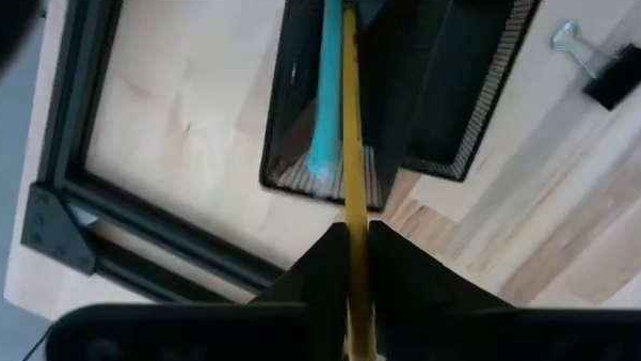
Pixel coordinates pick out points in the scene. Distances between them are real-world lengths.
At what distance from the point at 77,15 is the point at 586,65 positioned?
30.4 centimetres

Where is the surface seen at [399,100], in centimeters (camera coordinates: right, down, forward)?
(3.3, -3.3, 14.3)

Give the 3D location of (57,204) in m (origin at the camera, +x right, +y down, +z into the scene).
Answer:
(-0.192, 0.018, 0.255)

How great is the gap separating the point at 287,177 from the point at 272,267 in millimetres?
157

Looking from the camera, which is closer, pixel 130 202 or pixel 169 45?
pixel 169 45

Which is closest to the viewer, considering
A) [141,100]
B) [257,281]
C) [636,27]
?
[636,27]

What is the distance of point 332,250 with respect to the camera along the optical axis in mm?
83

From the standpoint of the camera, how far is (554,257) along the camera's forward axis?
246 millimetres

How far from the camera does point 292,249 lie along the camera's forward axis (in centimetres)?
27.3

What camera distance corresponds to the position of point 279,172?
14.0cm

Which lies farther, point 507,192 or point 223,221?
point 223,221

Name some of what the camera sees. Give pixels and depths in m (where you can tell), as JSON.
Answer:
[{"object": "teal pen", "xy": [329, 91]}, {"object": "black mesh organizer", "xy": [486, 91]}, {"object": "thin yellow pencil", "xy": [349, 123], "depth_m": 0.121}]

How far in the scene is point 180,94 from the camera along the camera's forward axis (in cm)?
23.6

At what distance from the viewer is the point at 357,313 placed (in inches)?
3.28

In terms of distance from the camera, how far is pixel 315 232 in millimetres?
264

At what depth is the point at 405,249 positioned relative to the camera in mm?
83

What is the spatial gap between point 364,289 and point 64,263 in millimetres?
286

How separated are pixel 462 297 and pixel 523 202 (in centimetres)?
20.8
